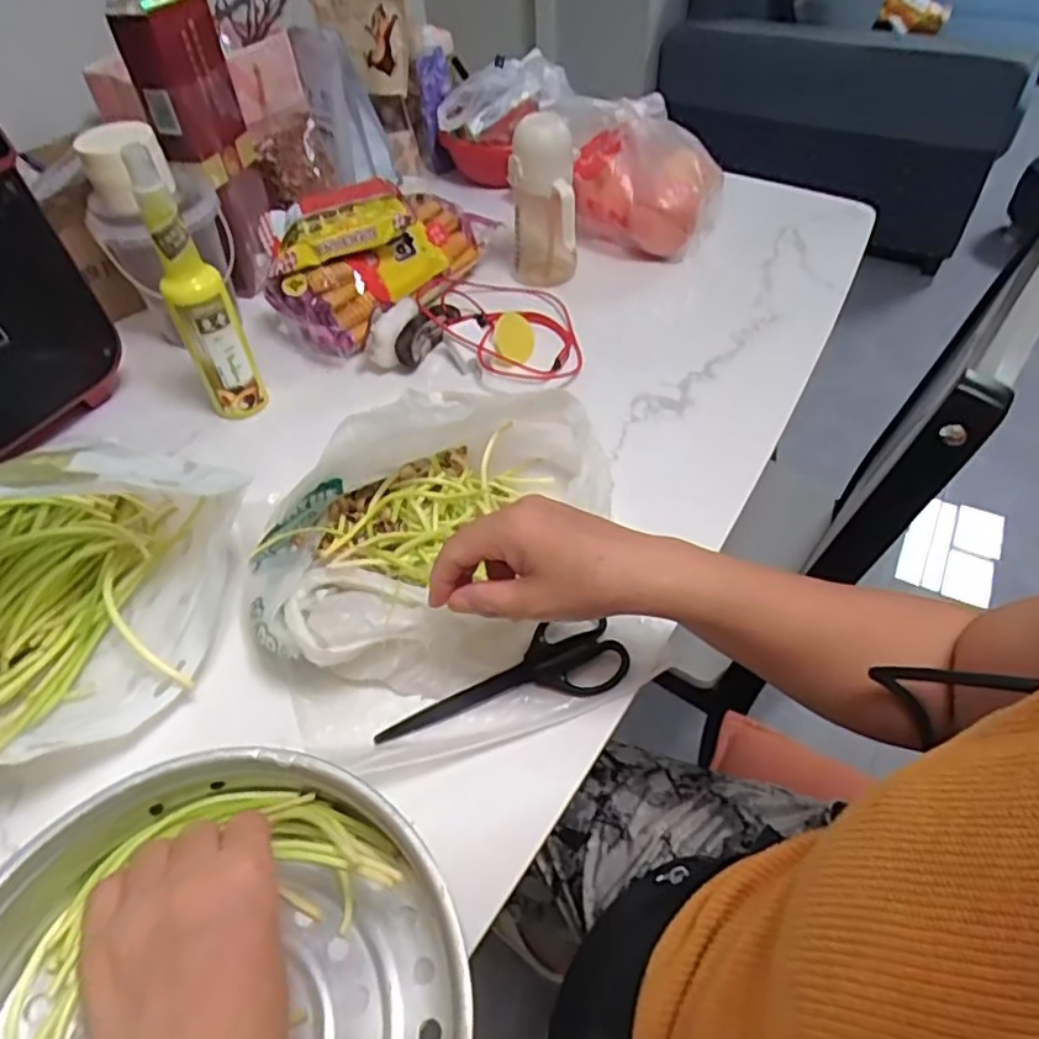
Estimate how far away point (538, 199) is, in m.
0.739
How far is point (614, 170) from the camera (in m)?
0.821
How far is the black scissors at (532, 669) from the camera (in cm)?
46.8
